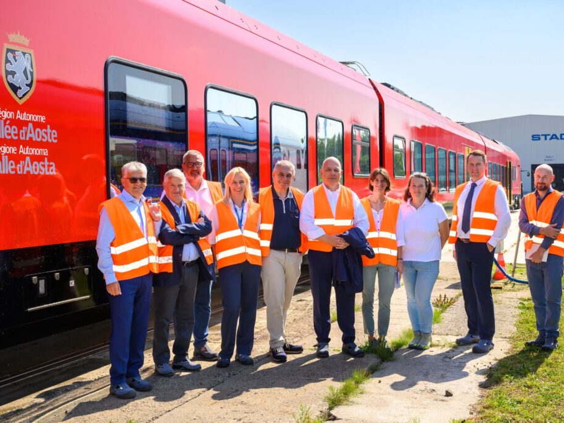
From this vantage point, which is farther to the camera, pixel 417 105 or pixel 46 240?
pixel 417 105

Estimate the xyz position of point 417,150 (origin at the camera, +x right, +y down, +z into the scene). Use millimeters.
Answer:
(2941, -1323, 13737)

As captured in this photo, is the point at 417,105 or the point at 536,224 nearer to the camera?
the point at 536,224

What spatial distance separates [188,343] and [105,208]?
1.46 meters

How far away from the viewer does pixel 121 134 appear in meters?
5.24

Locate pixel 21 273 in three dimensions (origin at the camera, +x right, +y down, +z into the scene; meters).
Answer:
(-1.80, 0.43, 4.41)

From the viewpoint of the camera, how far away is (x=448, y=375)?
487 cm

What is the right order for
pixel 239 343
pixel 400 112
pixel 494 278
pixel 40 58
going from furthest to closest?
1. pixel 400 112
2. pixel 494 278
3. pixel 239 343
4. pixel 40 58

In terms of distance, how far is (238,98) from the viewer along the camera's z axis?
6929 millimetres

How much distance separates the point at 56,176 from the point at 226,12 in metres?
3.39

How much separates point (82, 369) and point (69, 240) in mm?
1337

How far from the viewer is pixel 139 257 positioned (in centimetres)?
456

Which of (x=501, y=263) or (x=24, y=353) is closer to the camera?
(x=24, y=353)

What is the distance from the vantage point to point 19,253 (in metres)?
4.37

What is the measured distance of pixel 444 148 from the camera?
1634 centimetres

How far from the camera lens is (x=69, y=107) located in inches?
186

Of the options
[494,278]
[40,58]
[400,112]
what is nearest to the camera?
[40,58]

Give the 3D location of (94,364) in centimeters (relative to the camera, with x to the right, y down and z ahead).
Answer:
(-165, 134, 560)

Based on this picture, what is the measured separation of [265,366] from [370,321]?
3.67 feet

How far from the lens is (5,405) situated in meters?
4.57

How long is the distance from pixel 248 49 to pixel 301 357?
358 centimetres

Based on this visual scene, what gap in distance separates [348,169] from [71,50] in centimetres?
562

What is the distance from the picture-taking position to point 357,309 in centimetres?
767
